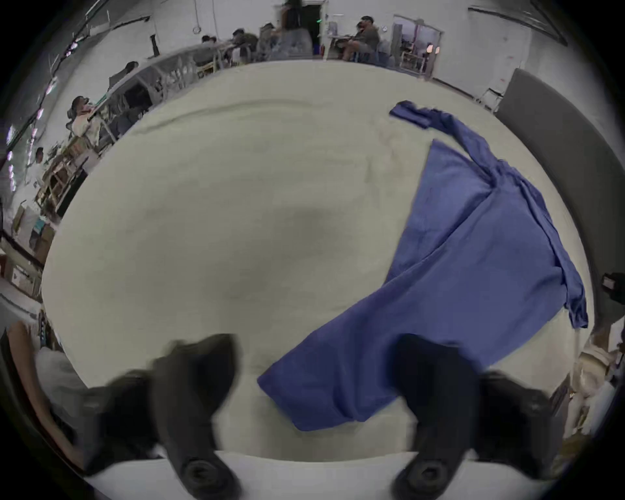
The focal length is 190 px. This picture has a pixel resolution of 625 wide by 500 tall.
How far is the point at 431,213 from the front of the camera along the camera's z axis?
0.172 meters

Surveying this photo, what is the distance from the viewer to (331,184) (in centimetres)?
18.3

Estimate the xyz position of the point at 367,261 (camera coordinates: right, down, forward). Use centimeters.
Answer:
(4.6, 0.9, 15.0)

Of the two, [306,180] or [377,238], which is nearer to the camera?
[377,238]

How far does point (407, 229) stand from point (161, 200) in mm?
288

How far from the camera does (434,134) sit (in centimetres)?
26.2

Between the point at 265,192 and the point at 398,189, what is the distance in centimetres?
14.2

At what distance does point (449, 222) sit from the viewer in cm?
16.9

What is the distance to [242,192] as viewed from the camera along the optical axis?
0.179 metres

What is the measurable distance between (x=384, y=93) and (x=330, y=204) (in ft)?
1.513

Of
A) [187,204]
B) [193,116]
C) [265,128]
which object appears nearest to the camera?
[187,204]

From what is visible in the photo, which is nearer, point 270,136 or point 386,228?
point 386,228

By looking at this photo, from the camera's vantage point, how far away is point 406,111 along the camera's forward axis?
0.938ft

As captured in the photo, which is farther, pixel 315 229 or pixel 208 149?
pixel 208 149

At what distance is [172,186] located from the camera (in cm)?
19.0

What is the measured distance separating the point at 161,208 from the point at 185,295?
0.124m

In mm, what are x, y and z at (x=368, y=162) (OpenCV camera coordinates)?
(67, -106, 202)

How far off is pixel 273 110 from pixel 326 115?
103 mm

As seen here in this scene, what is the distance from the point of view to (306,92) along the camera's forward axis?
32.7cm

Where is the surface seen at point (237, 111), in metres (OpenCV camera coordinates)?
(-0.150, -0.279, 0.283)

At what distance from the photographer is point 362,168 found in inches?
7.73

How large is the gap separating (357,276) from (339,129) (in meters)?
0.224

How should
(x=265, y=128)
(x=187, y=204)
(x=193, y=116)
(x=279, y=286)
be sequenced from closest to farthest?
(x=279, y=286) → (x=187, y=204) → (x=265, y=128) → (x=193, y=116)
